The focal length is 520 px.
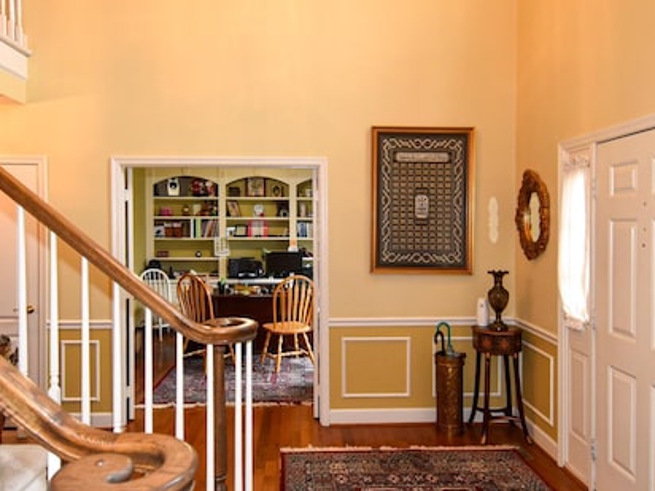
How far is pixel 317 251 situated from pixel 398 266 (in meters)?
0.66

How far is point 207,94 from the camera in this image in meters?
4.04

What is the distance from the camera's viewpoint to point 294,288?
566 centimetres

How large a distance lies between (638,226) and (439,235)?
1.59m

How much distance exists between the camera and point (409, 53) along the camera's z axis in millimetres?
4205

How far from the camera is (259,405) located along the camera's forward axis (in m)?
4.55

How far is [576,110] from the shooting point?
135 inches

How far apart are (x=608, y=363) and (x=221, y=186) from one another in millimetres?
5745

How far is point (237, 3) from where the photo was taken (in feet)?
13.2

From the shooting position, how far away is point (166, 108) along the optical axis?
4.00 metres

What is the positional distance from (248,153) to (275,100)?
472 millimetres

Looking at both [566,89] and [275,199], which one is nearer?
[566,89]

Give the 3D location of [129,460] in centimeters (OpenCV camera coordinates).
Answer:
(-33, 36, 83)

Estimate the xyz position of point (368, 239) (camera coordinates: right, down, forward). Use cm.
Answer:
(32, -5, 422)

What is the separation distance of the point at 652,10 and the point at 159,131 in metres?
3.21

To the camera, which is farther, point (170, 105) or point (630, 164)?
point (170, 105)

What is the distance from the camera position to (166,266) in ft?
25.0

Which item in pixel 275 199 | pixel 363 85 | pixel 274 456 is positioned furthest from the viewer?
pixel 275 199

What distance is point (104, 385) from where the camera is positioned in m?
4.03

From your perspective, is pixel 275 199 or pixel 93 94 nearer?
pixel 93 94

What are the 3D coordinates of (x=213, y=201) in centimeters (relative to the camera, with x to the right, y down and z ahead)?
(-174, -68, 772)

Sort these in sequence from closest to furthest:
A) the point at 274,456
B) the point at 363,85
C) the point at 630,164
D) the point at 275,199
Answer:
the point at 630,164 → the point at 274,456 → the point at 363,85 → the point at 275,199

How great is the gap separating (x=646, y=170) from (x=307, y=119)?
232 cm
